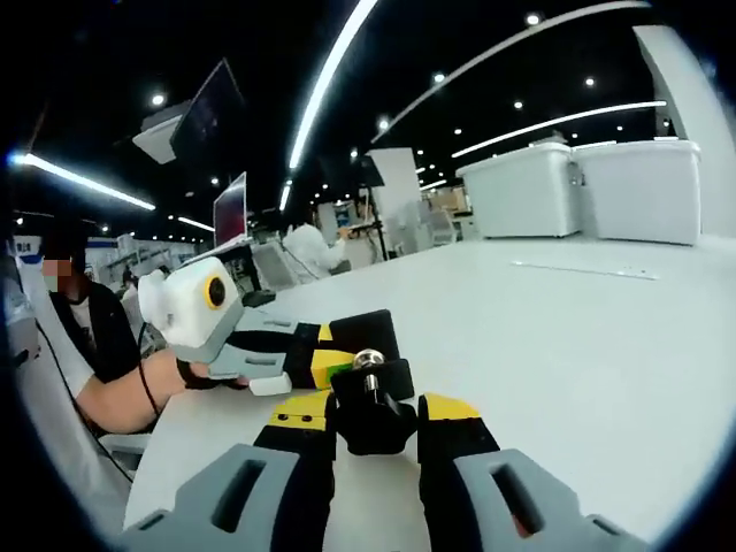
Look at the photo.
So is the spot at (505, 147) further from the camera than 200 cm, would you say?
Yes
How far do you reckon the spot at (505, 147) is from the spot at (445, 162)? I need it in cm.
143.2 cm
From the camera's point of view, is the spot at (476, 395) or the spot at (317, 185) farther away?
The spot at (317, 185)
